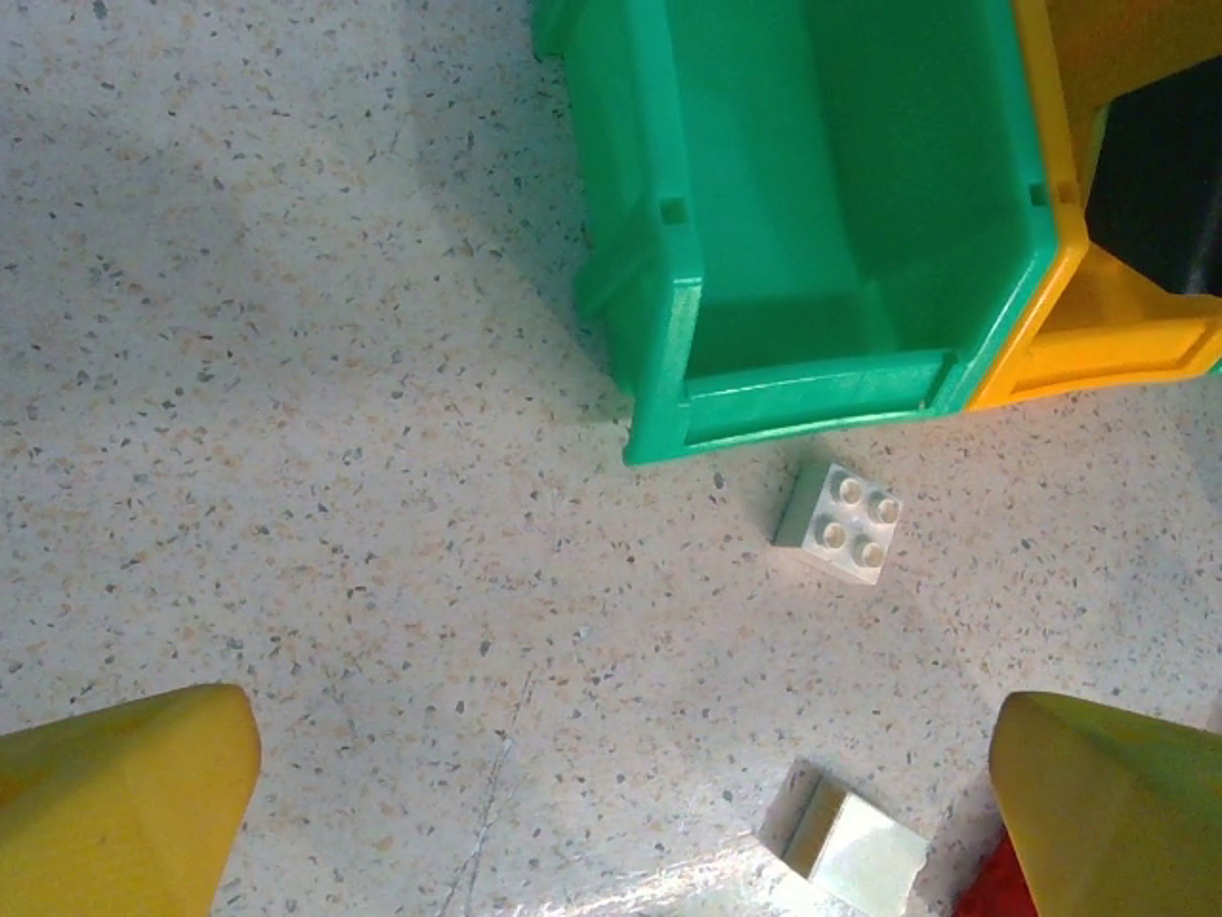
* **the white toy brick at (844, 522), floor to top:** 0.02 m.
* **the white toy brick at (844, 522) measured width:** 0.04 m.
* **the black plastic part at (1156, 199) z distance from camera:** 0.20 m.
